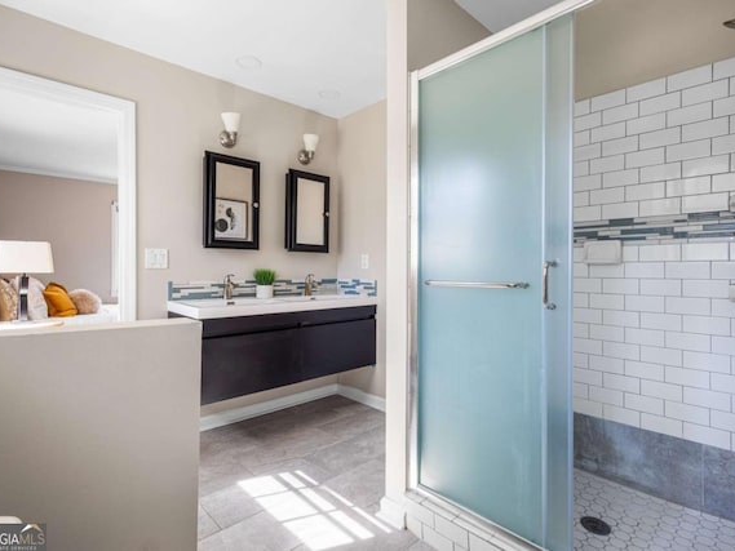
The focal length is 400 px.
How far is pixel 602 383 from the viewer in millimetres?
2047

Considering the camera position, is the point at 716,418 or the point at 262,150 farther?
the point at 262,150

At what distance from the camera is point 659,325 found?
6.10 ft

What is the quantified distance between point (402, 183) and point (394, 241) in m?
0.26

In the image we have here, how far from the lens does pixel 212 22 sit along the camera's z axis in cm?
213

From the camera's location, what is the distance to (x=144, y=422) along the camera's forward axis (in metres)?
1.02

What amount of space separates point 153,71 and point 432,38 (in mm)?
1760

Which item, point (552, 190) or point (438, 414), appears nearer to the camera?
point (552, 190)

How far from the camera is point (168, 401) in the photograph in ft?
3.46

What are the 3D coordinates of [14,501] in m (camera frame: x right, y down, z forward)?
(-0.75, 0.48, 0.86)

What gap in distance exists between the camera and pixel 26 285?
3.02 meters

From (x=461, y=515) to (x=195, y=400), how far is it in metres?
1.10

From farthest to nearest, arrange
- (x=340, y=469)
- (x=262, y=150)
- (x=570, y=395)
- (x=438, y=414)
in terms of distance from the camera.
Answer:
(x=262, y=150), (x=340, y=469), (x=438, y=414), (x=570, y=395)

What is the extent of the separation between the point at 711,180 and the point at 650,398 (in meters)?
1.04

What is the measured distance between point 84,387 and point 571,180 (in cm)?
145

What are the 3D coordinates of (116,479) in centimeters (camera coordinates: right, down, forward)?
(-61, 50, 98)

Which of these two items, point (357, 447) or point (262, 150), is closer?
point (357, 447)

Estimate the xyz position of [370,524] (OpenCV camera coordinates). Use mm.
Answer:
(13, 1068, 1701)

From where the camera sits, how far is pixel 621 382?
198cm

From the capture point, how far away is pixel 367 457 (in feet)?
7.54

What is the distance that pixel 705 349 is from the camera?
172cm

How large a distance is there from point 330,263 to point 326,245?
0.62ft

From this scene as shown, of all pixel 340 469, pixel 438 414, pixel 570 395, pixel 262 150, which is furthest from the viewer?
pixel 262 150
